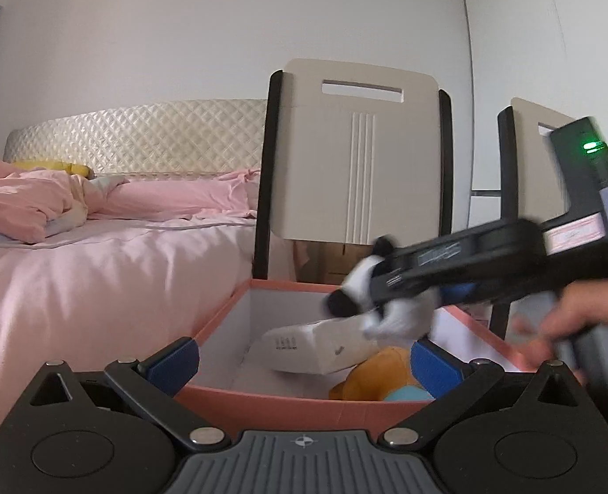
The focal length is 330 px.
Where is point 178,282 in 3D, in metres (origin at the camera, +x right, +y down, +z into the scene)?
(-0.127, 0.035, 0.314)

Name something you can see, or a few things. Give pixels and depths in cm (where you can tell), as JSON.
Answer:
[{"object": "orange plush toy", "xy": [378, 378], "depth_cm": 31.3}, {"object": "quilted headboard", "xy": [130, 138], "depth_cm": 129.7}, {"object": "bed", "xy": [64, 297], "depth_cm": 19.4}, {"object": "open salmon-pink box", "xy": [263, 400], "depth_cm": 18.4}, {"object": "white tissue pack", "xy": [307, 352], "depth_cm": 34.7}, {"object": "crumpled pink quilt", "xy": [12, 204]}]

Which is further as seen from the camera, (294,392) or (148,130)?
(148,130)

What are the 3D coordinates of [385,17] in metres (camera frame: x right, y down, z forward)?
(0.393, -1.130, 1.292)

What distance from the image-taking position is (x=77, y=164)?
129.3cm

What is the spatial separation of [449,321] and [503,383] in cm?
37.9

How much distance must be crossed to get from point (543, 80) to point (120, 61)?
6.258 ft

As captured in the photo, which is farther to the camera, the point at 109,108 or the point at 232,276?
the point at 109,108

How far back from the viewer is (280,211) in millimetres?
546

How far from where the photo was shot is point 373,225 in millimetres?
545

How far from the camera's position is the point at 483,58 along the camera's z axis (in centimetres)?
116.6

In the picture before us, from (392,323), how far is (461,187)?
1421 mm

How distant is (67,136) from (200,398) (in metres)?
1.765

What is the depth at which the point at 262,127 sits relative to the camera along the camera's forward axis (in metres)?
1.289

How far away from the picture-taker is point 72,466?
3.9 centimetres

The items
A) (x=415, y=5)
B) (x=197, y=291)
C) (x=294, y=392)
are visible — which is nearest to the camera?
(x=197, y=291)

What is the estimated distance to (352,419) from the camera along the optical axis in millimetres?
181

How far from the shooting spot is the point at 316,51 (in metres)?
1.333
